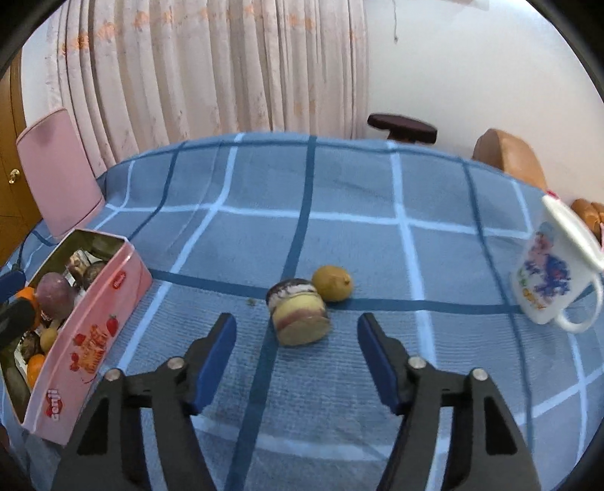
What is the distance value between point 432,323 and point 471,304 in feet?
0.166

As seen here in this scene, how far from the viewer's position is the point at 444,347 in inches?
5.02

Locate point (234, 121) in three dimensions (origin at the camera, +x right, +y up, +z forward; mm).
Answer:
(-339, 770, 1100)

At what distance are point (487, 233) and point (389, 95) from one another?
91.87 inches

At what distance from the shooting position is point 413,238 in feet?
0.676

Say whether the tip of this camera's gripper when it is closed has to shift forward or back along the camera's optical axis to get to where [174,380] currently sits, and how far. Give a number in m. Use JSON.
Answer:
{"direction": "back", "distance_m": 0.064}

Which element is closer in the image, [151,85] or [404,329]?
[404,329]

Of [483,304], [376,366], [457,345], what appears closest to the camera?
[376,366]

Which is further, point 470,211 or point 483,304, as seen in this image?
point 470,211

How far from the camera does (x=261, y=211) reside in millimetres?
250

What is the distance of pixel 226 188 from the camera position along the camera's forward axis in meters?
0.276

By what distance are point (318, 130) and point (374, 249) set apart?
1.801 metres

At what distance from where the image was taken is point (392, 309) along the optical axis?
0.508 feet

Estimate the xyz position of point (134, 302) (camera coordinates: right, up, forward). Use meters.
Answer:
(-0.139, -0.038, 0.164)

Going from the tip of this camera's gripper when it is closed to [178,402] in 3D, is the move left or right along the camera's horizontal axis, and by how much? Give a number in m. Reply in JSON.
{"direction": "left", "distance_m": 0.038}

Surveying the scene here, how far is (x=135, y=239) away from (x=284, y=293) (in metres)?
0.218

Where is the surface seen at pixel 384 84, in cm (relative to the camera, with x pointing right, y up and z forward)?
(88.9, 173.7, 168.9)

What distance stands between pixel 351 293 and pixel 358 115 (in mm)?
2334

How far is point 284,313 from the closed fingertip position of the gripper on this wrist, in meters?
0.009

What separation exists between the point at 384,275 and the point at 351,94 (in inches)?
86.73

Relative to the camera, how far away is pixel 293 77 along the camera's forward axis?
1.209m

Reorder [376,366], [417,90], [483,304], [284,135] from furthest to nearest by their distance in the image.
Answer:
1. [417,90]
2. [284,135]
3. [483,304]
4. [376,366]

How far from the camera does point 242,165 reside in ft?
0.907

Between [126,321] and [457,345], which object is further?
[126,321]

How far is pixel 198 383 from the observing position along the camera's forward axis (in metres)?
0.068

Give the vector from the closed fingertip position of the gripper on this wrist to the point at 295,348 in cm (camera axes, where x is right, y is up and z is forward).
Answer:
(0.0, -2.1, 1.1)

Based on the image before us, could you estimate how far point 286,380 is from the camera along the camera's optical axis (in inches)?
4.94
